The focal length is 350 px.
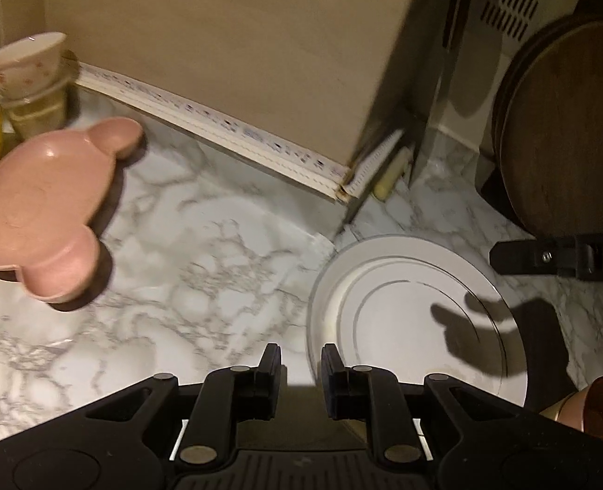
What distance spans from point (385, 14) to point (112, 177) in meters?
0.309

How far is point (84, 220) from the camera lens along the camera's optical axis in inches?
10.09

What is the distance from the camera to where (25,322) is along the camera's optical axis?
0.710ft

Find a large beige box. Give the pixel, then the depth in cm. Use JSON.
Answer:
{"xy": [231, 41], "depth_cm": 26.5}

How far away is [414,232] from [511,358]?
0.578 feet

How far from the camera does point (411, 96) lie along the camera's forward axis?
42.1 cm

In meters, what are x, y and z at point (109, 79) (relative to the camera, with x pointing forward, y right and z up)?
(0.355, -0.238, 0.212)

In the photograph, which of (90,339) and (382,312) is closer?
(90,339)

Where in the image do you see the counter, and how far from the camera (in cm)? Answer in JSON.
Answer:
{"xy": [192, 256], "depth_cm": 29.6}

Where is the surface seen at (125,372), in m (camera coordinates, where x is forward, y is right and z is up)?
(0.218, -0.128, -0.090)

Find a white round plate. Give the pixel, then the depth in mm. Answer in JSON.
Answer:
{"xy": [416, 311], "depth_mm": 303}

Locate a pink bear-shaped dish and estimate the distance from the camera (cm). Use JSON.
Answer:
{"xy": [40, 209], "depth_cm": 28.6}

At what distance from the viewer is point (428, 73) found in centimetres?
37.2

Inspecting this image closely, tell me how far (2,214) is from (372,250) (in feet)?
1.238

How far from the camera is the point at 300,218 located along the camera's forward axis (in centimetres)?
33.8

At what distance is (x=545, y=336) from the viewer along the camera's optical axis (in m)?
0.330

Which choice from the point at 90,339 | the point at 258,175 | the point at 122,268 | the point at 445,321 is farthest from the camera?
the point at 258,175

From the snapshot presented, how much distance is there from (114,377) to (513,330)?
34.2cm

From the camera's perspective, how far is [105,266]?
0.883 ft

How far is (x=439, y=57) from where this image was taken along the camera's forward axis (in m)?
0.334

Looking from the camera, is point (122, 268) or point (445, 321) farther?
point (445, 321)
